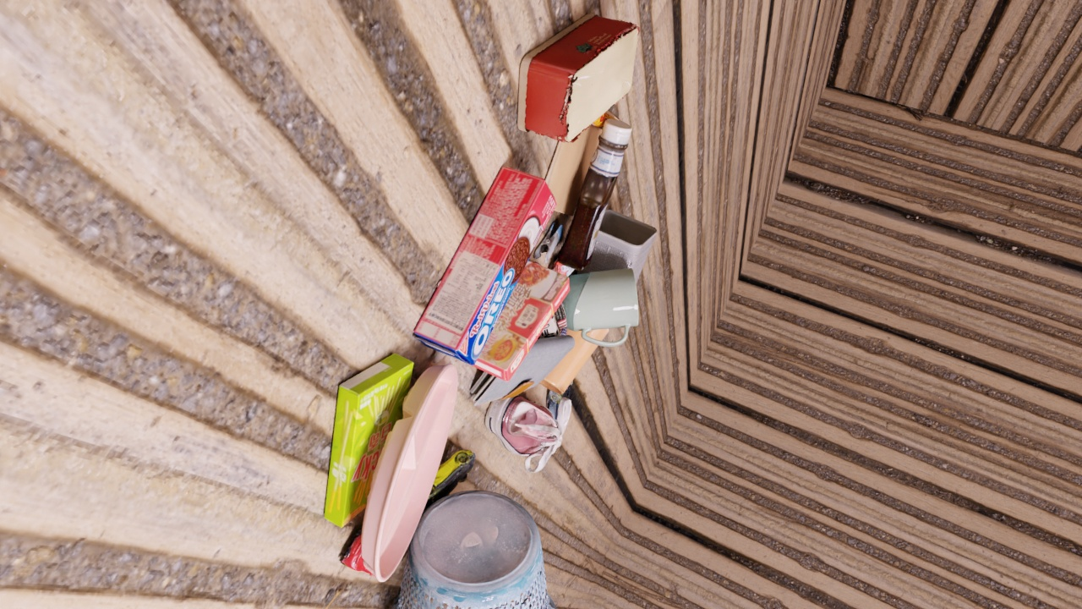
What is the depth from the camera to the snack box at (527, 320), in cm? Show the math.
Edges: (552, 269), (495, 376)
True size across the line of sight ~ 14.2 cm
Apparent size = sqrt((552 - 495)**2 + (376 - 269)**2) = 121 px
Focal length ~ 780 px
Distance = focal length * true size / apparent size = 780 * 14.2 / 121 = 91.5 cm
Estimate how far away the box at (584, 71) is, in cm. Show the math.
Edges: (576, 22), (575, 138)
True size across the line of sight ~ 12.5 cm
Apparent size = sqrt((576 - 575)**2 + (138 - 22)**2) = 116 px
Distance = focal length * true size / apparent size = 780 * 12.5 / 116 = 84.1 cm
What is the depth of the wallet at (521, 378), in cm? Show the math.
Edges: (470, 397), (574, 343)
True size across the line of sight ~ 15.2 cm
Apparent size = sqrt((574 - 470)**2 + (397 - 343)**2) = 117 px
Distance = focal length * true size / apparent size = 780 * 15.2 / 117 = 101.3 cm
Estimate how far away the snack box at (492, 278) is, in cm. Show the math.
Edges: (535, 176), (441, 351)
True size across the line of sight ~ 20.9 cm
Apparent size = sqrt((535 - 441)**2 + (351 - 176)**2) = 199 px
Distance = focal length * true size / apparent size = 780 * 20.9 / 199 = 81.9 cm
